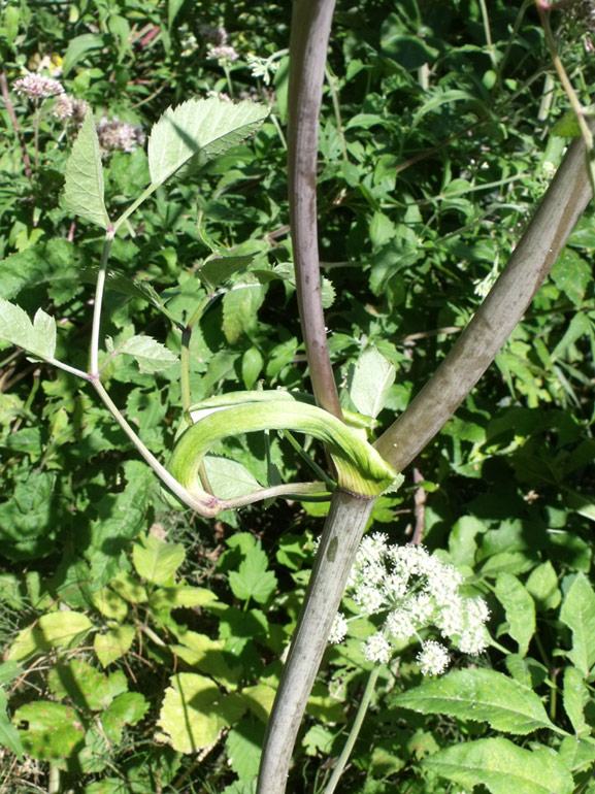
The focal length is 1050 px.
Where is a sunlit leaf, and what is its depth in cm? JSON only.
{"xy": [86, 176], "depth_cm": 52.7}
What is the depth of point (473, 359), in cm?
51.5
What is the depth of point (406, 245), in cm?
103.9
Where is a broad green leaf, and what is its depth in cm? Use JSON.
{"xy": [481, 700], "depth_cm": 79.3}
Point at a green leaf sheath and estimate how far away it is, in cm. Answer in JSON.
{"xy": [279, 417], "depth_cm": 50.4}
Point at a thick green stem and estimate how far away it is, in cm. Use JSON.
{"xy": [99, 304], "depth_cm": 53.1}
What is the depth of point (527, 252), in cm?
49.3
